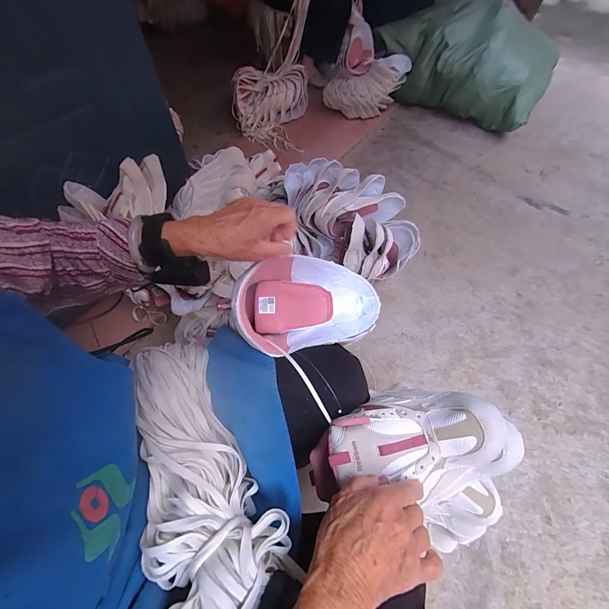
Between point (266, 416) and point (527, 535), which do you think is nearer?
point (266, 416)

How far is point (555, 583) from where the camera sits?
0.616 meters

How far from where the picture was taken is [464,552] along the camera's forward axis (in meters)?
0.643

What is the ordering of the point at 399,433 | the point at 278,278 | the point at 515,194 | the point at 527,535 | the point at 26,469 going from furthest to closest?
the point at 515,194, the point at 527,535, the point at 278,278, the point at 399,433, the point at 26,469

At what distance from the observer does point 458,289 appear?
101.5cm

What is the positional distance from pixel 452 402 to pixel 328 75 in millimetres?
2066

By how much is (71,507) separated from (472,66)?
1940mm

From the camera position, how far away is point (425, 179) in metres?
1.343

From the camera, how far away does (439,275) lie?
1.048m

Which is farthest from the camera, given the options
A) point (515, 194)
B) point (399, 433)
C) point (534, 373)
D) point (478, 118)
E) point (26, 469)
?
point (478, 118)

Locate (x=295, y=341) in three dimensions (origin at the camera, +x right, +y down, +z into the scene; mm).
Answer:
(-12, 54, 435)

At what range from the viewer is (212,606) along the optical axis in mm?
246

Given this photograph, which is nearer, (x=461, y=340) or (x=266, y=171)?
(x=461, y=340)

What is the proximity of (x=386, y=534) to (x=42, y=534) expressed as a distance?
251 mm

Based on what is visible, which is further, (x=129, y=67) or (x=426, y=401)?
(x=129, y=67)

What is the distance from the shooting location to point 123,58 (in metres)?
0.676

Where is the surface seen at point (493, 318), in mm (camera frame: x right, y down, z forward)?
(603, 46, 961)

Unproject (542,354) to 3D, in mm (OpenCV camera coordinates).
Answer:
(712, 150, 901)

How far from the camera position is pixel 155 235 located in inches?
13.37

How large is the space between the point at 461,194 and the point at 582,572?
4.011ft

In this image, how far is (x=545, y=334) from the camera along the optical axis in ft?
3.072

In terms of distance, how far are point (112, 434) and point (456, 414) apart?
354mm

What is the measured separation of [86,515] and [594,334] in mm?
1295
